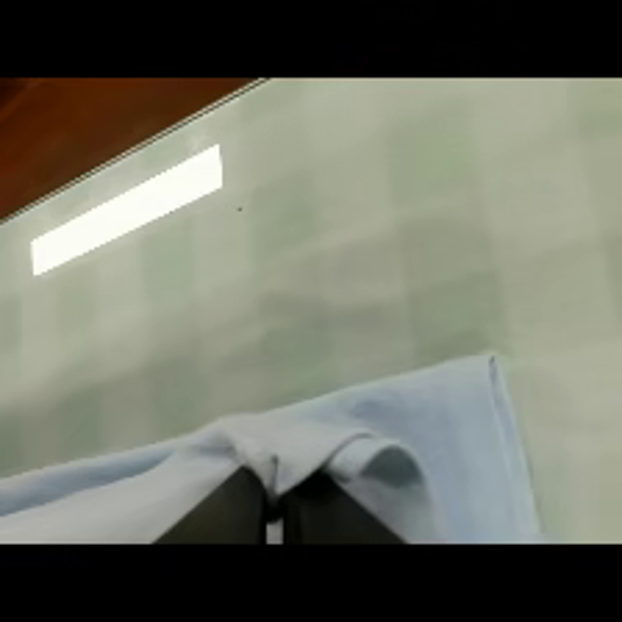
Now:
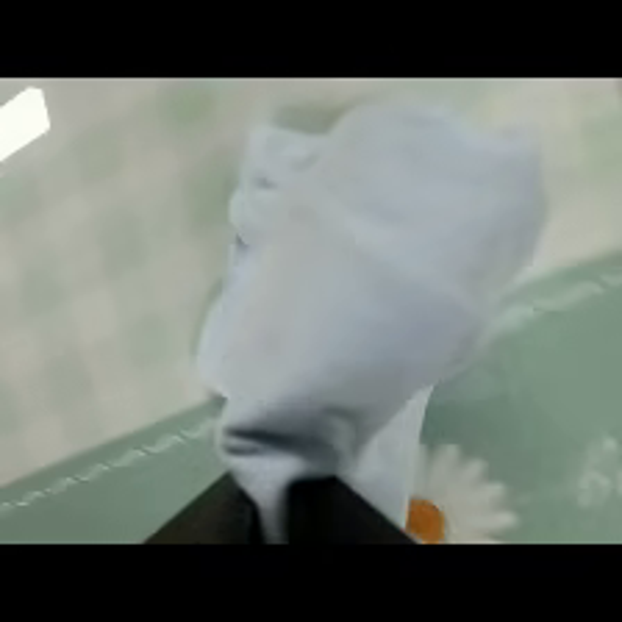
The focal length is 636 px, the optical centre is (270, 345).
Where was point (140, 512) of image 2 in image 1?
out of view
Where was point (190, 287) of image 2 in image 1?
out of view
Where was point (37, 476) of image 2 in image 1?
out of view
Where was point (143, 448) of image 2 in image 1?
out of view
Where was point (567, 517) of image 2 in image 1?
out of view
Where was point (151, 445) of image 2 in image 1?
out of view
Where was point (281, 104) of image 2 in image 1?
out of view
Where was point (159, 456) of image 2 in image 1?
out of view
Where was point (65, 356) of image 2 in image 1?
out of view
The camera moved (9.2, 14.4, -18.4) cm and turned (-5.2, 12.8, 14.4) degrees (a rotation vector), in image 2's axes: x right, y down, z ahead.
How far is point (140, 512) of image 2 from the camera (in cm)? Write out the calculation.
Same point in image 1: out of view, so can't triangulate
Estimated depth ≈ 49.3 cm
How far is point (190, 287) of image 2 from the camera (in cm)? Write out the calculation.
Same point in image 1: out of view, so can't triangulate
Estimated depth ≈ 46.1 cm
